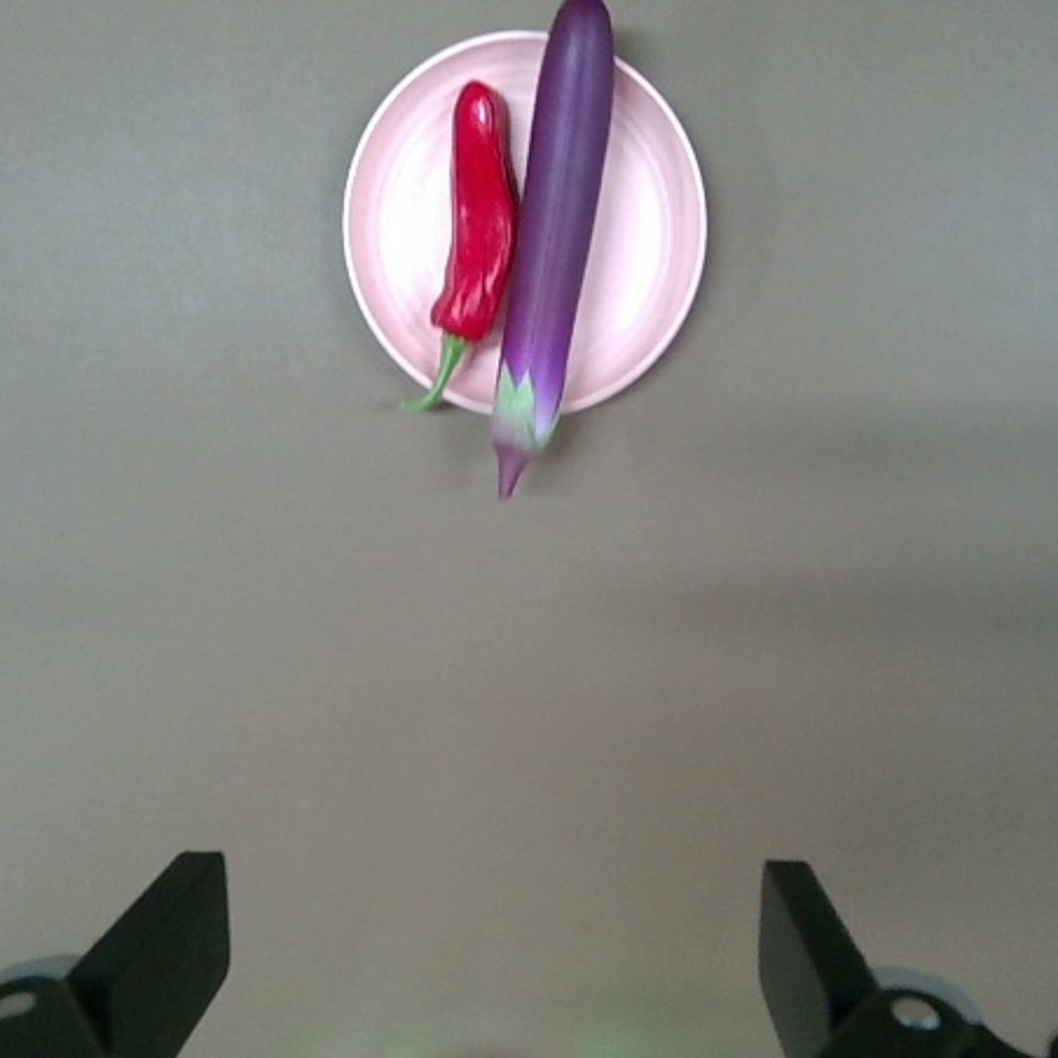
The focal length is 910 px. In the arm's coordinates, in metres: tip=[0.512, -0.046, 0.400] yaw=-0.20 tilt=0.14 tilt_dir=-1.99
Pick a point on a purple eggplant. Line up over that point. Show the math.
Purple eggplant: at (574, 94)
Where the gripper would land: (555, 525)
Gap right in the picture ≈ 0.015 m
Gap up in the picture ≈ 0.227 m
Picture right, in the arm's axes = (cos(yaw), sin(yaw)) = (cos(-0.20), sin(-0.20)) = (0.980, -0.199)
Picture up, in the arm's axes = (-sin(yaw), cos(yaw)) = (0.199, 0.980)
Move = gap right × picture right + gap up × picture up = 0.015 × (0.980, -0.199) + 0.227 × (0.199, 0.980) = (0.060, 0.219) m
Goal = tip + move = (0.512, -0.046) + (0.060, 0.219) = (0.572, 0.173) m
Length of the move = √(0.060² + 0.219²) = 0.227 m
Lined up before the move (within 0.02 m)? 0.227 ≥ 0.02, so no
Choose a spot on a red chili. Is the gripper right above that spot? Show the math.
Red chili: at (485, 200)
Where the gripper would land: (555, 525)
Gap right in the picture ≈ -0.032 m
Gap up in the picture ≈ 0.182 m
Picture right, in the arm's axes = (cos(yaw), sin(yaw)) = (cos(-0.20), sin(-0.20)) = (0.980, -0.199)
Picture up, in the arm's axes = (-sin(yaw), cos(yaw)) = (0.199, 0.980)
Move = gap right × picture right + gap up × picture up = -0.032 × (0.980, -0.199) + 0.182 × (0.199, 0.980) = (0.005, 0.185) m
Goal = tip + move = (0.512, -0.046) + (0.005, 0.185) = (0.517, 0.139) m
Length of the move = √(0.005² + 0.185²) = 0.185 m
Lined up (within 0.02 m)? 0.185 ≥ 0.02, so no
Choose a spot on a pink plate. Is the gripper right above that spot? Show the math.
Pink plate: at (647, 258)
Where the gripper would land: (555, 525)
Gap right in the picture ≈ 0.055 m
Gap up in the picture ≈ 0.155 m
Picture right, in the arm's axes = (cos(yaw), sin(yaw)) = (cos(-0.20), sin(-0.20)) = (0.980, -0.199)
Picture up, in the arm's axes = (-sin(yaw), cos(yaw)) = (0.199, 0.980)
Move = gap right × picture right + gap up × picture up = 0.055 × (0.980, -0.199) + 0.155 × (0.199, 0.980) = (0.085, 0.141) m
Goal = tip + move = (0.512, -0.046) + (0.085, 0.141) = (0.597, 0.095) m
Length of the move = √(0.085² + 0.141²) = 0.165 m
Lined up (within 0.02 m)? 0.165 ≥ 0.02, so no
